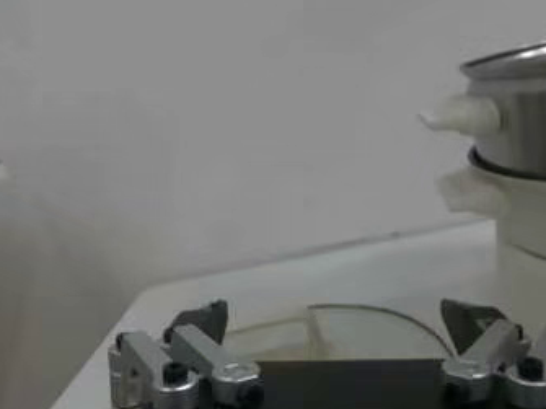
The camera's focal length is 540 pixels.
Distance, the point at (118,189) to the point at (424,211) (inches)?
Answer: About 16.4 inches.
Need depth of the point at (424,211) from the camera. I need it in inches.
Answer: About 27.8 inches.
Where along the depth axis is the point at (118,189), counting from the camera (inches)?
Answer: About 29.3 inches.
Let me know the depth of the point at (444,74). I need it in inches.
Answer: About 25.8 inches.
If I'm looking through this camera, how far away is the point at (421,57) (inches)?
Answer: About 25.8 inches.
